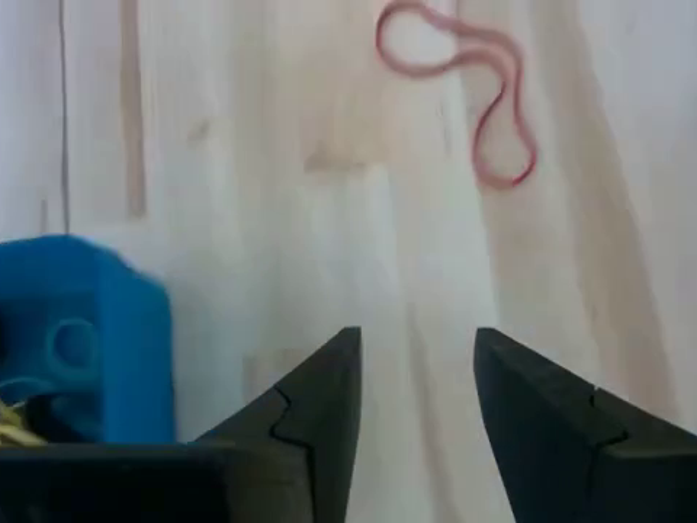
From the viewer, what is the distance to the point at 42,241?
0.654 feet

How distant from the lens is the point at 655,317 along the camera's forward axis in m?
0.228

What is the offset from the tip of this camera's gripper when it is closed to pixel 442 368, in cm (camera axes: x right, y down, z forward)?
(3.0, 3.3, 12.5)

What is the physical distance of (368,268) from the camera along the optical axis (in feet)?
0.802

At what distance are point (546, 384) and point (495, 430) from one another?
0.021 metres

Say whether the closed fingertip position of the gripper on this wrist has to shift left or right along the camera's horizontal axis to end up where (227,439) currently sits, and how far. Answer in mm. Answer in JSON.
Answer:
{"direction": "left", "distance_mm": 32}

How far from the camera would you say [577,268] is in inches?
9.27

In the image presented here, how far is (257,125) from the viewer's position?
0.261 metres

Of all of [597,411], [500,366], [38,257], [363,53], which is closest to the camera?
[597,411]

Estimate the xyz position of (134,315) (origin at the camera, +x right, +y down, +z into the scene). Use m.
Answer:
(-0.092, 0.024, 0.208)

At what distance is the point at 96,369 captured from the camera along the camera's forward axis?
0.788ft

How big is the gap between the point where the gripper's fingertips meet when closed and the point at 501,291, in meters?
0.143

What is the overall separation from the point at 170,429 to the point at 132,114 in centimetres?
17.0

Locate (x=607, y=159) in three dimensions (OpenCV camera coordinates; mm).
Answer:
(138, -55, 242)

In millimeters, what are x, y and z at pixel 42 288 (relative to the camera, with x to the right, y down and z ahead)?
(-153, 14, 244)

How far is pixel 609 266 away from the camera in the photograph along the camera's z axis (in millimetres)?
234

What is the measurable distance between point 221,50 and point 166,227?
0.342 feet

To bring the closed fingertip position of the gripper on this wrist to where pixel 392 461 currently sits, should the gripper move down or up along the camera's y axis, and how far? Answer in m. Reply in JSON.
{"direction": "down", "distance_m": 0.078}

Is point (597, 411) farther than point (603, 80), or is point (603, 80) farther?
point (603, 80)

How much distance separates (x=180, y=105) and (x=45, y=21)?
0.319 feet

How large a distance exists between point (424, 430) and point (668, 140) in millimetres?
200

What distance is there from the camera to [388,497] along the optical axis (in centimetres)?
22.7

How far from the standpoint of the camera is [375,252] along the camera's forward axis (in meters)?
0.245

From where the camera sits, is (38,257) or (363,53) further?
(363,53)

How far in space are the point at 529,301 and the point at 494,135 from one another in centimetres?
9.0

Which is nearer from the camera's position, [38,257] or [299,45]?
[38,257]

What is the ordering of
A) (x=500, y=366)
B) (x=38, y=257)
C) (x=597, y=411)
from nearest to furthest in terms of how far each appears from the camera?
(x=597, y=411), (x=500, y=366), (x=38, y=257)
